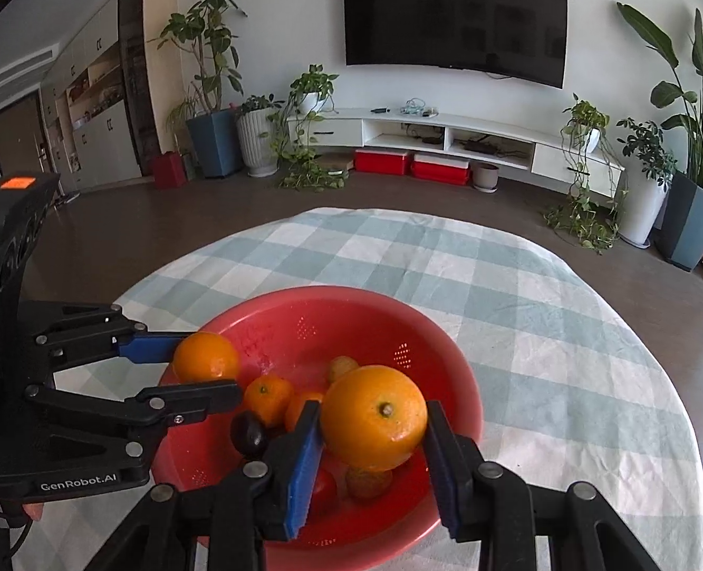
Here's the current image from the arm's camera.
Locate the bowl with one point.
(454, 351)
